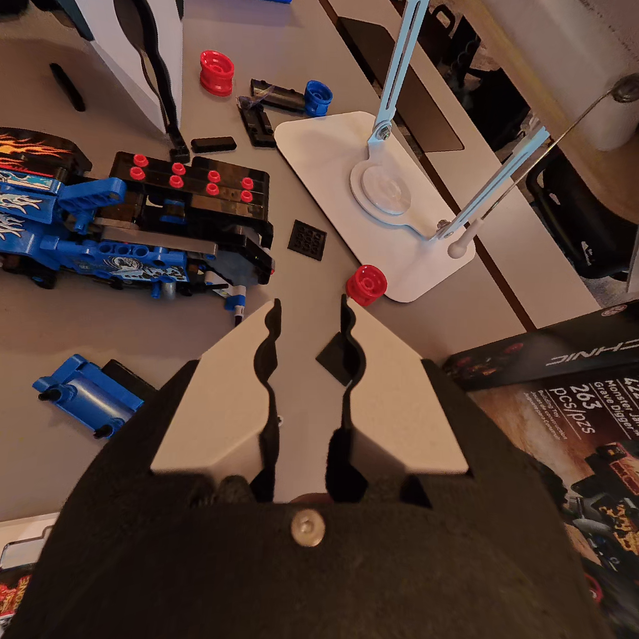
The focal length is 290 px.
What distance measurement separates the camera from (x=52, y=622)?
4.0 cm

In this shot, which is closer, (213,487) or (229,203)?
(213,487)

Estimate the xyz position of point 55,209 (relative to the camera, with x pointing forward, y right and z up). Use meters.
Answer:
(0.133, -0.123, 0.052)

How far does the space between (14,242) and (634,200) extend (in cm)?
29.3

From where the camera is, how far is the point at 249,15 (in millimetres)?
357

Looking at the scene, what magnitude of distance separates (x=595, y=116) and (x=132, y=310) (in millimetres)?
270

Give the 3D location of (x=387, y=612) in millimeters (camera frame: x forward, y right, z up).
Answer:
(40, 10, -41)

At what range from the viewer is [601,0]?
0.430ft

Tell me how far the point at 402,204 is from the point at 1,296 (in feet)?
1.092

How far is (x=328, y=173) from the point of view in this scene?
0.991ft

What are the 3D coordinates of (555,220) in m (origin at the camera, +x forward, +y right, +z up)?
(1.115, 0.881, 0.371)

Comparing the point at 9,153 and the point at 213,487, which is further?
the point at 9,153

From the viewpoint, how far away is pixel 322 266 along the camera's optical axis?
0.260m

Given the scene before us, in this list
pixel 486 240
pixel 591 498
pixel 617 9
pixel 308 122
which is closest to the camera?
pixel 617 9

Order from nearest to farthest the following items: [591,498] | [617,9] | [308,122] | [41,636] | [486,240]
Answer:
1. [41,636]
2. [617,9]
3. [591,498]
4. [308,122]
5. [486,240]

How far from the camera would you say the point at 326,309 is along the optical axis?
0.804ft

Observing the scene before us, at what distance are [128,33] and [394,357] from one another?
29.7 cm

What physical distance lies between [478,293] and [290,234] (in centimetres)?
21.9

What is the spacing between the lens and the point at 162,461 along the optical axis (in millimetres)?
62

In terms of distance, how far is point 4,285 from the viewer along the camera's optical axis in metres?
0.165

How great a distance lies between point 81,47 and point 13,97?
8.2cm

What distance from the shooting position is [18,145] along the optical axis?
0.448ft

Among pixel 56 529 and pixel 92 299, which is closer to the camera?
pixel 56 529
